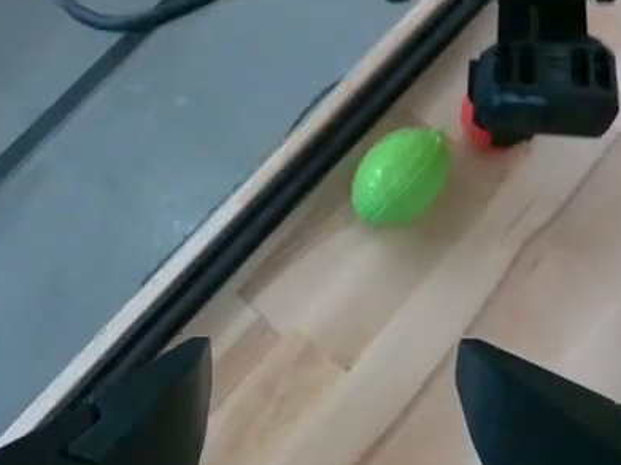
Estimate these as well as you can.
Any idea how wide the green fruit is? About 2.1 inches
